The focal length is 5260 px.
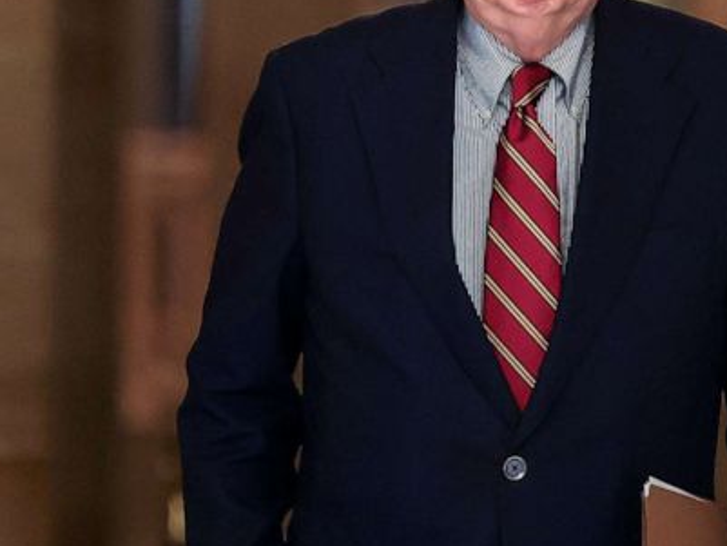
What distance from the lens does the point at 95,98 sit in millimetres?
15108

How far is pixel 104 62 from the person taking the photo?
15.1m

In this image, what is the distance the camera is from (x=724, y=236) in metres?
5.75

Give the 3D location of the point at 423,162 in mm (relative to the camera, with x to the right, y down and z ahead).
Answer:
(66, -122, 5806)

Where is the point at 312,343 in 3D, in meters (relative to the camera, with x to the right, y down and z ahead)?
(-0.06, 0.08, 5.85)

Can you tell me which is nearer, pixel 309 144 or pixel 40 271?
pixel 309 144

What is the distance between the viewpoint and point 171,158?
1034 inches

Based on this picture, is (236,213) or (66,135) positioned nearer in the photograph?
(236,213)

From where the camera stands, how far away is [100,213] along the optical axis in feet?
50.3

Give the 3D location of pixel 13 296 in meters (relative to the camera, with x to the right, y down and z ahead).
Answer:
(-0.96, 0.07, 14.56)

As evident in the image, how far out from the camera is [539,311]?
5748 mm

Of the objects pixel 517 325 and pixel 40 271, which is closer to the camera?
pixel 517 325

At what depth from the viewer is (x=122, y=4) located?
15.1m

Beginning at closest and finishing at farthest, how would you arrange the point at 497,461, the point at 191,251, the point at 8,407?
1. the point at 497,461
2. the point at 8,407
3. the point at 191,251

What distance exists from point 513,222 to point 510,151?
0.10 metres

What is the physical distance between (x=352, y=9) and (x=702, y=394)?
21.1 meters

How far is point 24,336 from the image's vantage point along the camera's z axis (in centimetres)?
1463

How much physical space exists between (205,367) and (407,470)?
0.87 ft

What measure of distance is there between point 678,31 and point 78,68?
920 centimetres

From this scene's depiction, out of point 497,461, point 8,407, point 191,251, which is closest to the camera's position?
point 497,461

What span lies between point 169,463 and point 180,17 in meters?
12.2

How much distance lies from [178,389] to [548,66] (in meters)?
18.0

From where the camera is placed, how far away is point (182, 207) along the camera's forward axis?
25661 millimetres
